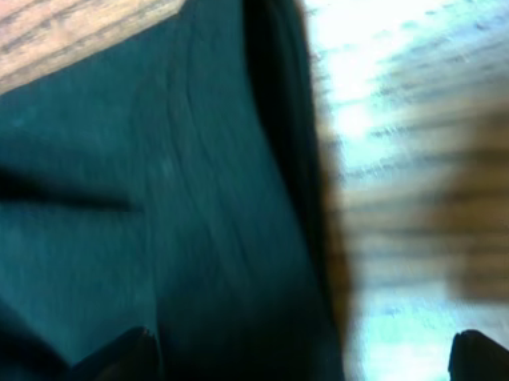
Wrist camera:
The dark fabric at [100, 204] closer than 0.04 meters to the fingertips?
no
